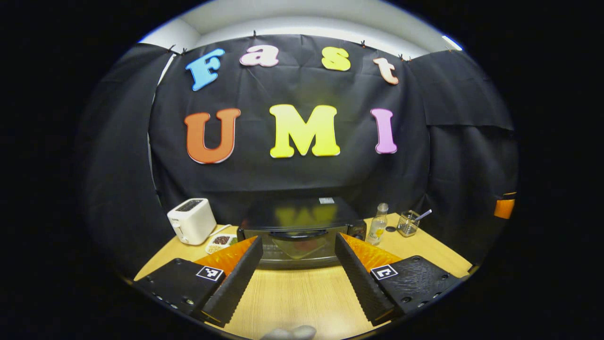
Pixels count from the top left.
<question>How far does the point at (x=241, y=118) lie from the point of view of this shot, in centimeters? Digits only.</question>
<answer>65.2</answer>
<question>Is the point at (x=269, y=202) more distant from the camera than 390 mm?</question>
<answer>Yes</answer>
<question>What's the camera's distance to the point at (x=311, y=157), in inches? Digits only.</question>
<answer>28.4</answer>
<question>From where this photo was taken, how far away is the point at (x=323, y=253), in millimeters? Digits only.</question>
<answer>370</answer>
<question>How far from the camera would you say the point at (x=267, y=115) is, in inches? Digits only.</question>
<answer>26.5</answer>
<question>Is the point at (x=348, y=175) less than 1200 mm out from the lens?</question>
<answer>Yes</answer>
